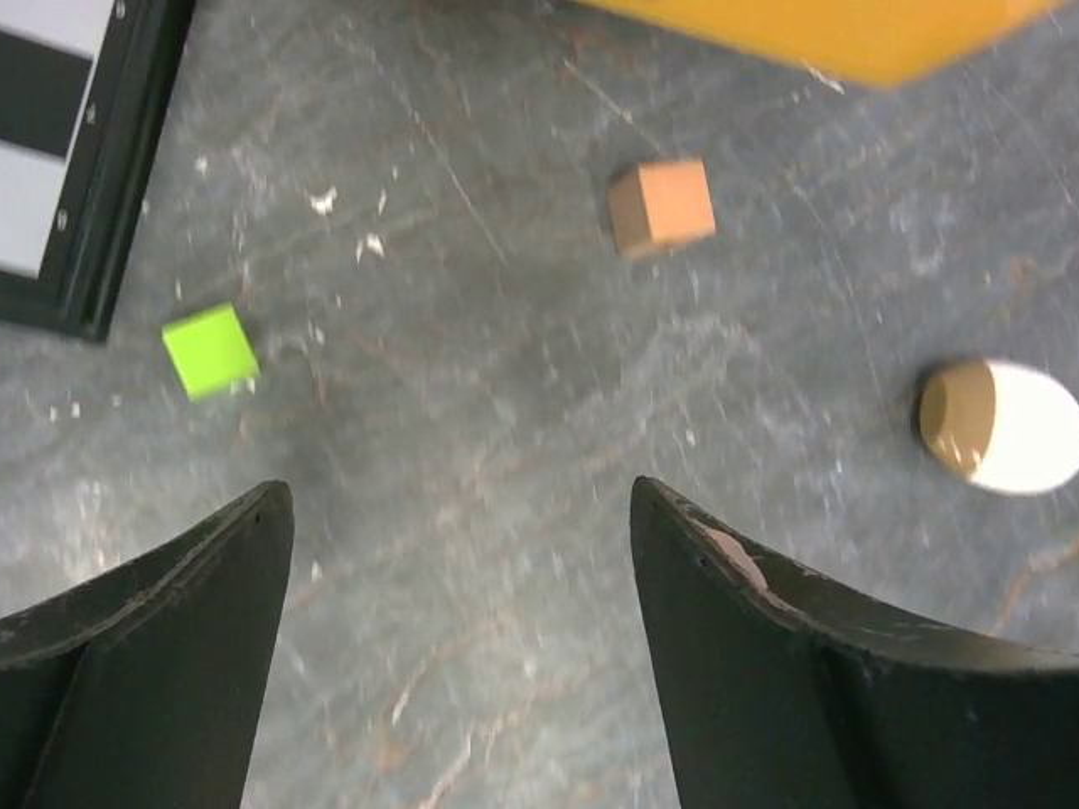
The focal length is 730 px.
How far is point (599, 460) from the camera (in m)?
0.308
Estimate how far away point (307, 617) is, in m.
0.276
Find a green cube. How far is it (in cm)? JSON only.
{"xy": [209, 351], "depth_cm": 24.6}
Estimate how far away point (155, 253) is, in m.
0.265
